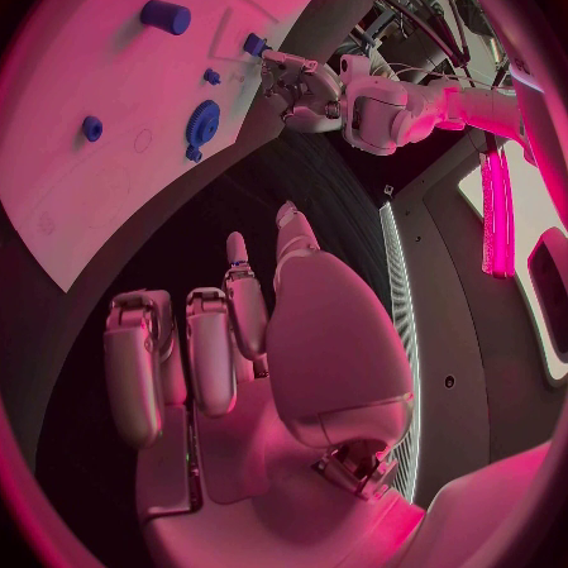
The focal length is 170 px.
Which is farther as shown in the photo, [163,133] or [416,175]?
[416,175]

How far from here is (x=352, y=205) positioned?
1.70m

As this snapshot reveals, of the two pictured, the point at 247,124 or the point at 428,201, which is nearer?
the point at 247,124

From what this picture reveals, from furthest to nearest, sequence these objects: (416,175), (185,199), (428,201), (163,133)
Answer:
(416,175)
(428,201)
(185,199)
(163,133)

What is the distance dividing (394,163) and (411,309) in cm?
207.2

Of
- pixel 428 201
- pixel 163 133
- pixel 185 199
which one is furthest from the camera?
pixel 428 201

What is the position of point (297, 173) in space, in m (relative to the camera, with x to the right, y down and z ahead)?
(0.103, -0.636, 1.129)

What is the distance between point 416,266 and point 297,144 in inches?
61.09

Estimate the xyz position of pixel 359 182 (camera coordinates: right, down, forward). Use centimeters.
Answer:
(127.4, -134.0, 248.7)

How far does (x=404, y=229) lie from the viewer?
74.89 inches

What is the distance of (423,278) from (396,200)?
5.136 feet

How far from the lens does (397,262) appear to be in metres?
1.74

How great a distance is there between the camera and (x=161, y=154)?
15.6 centimetres

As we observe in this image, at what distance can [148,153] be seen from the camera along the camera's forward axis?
134 millimetres

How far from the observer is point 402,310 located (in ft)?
4.53

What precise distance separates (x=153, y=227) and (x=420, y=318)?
1.74 meters

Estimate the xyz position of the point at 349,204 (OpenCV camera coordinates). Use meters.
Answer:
(0.705, -0.676, 1.664)

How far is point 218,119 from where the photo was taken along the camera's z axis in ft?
0.61

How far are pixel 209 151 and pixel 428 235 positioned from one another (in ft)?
7.12

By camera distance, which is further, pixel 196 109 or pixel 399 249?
pixel 399 249

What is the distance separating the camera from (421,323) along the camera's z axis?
1162mm

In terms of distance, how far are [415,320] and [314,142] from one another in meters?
1.90

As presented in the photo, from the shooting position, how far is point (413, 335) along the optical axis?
3.854 feet
